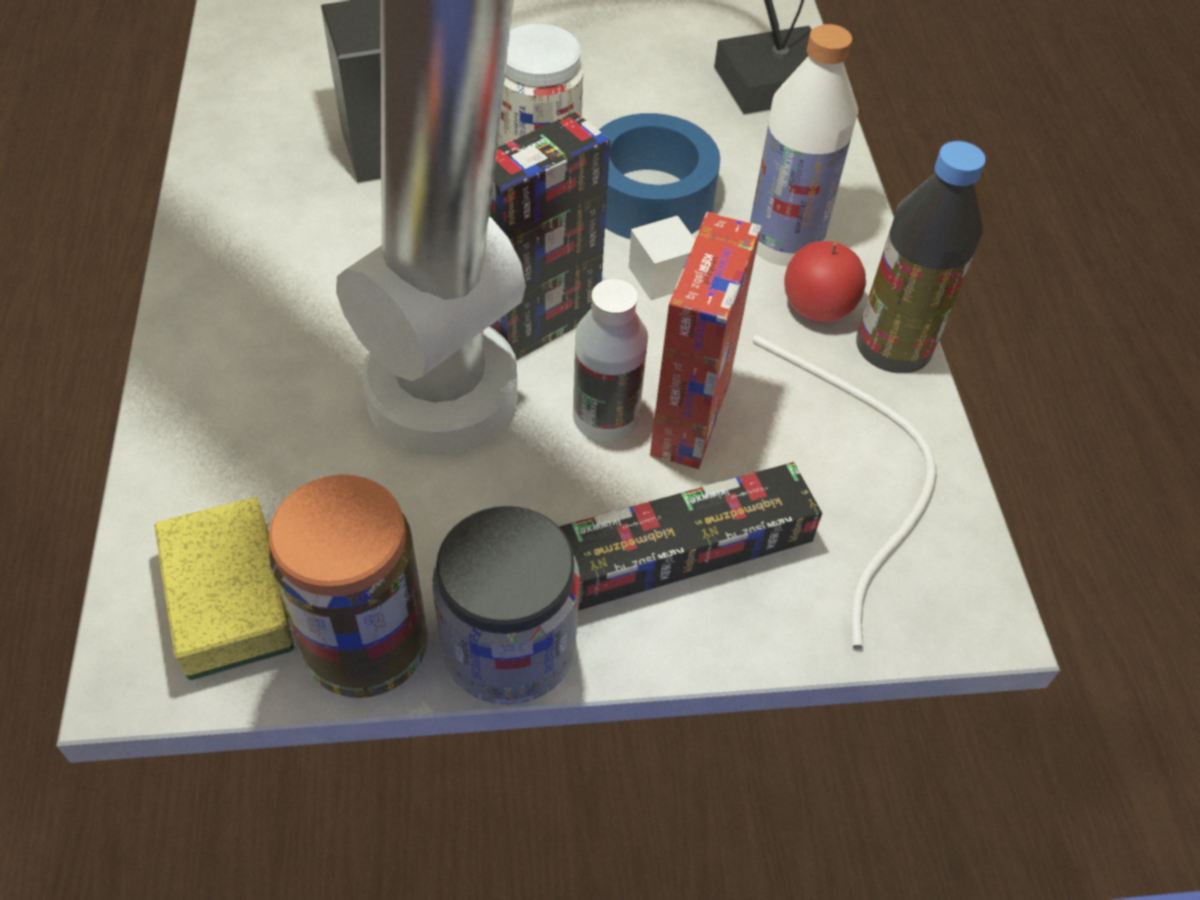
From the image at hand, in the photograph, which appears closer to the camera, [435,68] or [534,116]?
[435,68]

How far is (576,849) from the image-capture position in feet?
5.287

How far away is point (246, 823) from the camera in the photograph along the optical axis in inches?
63.56

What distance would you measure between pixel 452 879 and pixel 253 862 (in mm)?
272

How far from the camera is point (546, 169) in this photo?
77.5 cm

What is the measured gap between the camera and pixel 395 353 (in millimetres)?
773

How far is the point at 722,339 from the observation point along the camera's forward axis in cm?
73.4

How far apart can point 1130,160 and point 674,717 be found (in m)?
1.700

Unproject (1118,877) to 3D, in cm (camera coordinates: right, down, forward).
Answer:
(72.1, 59.5, 161.9)

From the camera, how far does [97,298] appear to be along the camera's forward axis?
2.194m

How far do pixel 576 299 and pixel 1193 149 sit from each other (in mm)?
2237

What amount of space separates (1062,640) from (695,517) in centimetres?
128.1

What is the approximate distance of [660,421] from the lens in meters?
0.818

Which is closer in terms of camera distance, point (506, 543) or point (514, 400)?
point (506, 543)

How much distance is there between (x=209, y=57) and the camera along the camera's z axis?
1118mm

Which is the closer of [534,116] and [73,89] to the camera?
[534,116]

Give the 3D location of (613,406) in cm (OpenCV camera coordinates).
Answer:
(1.0, -3.1, 82.6)

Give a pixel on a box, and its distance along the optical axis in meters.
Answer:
[691,533], 0.769 meters

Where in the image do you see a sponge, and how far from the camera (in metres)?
(221, 589), 0.733 metres
